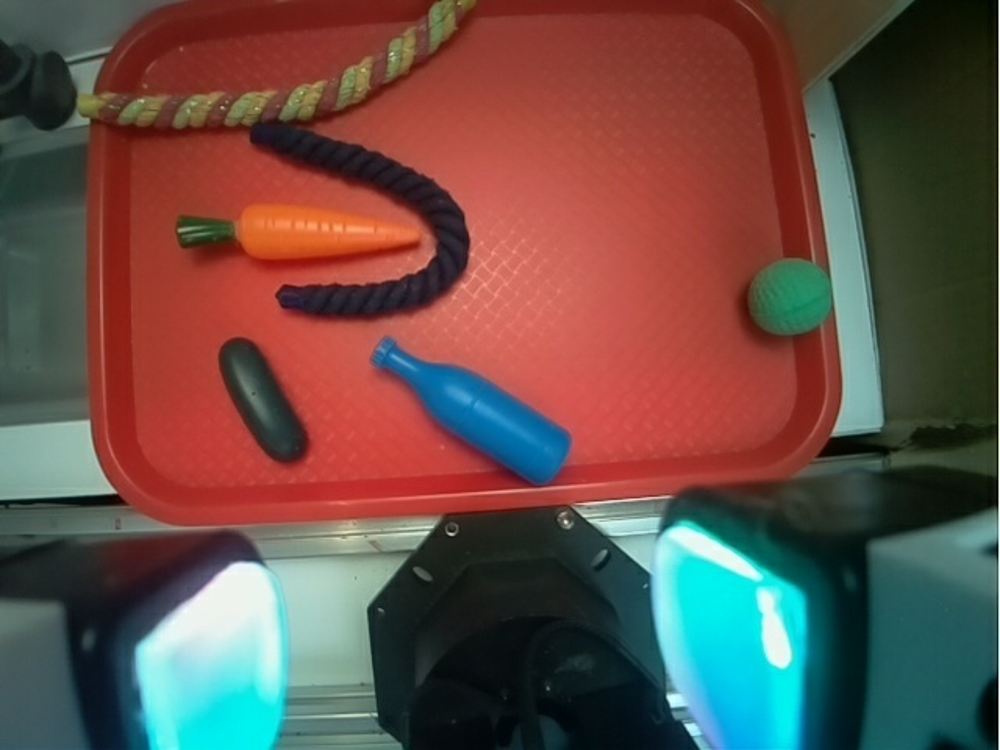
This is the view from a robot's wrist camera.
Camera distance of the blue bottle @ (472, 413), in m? About 0.259 m.
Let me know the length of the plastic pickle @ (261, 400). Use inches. About 2.8 in.
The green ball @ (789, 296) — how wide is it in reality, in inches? About 1.6 in.
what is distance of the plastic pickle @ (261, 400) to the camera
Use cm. About 26.7 cm.
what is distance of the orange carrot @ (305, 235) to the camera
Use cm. About 26.8 cm.
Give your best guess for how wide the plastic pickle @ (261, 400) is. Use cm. About 2.5 cm.
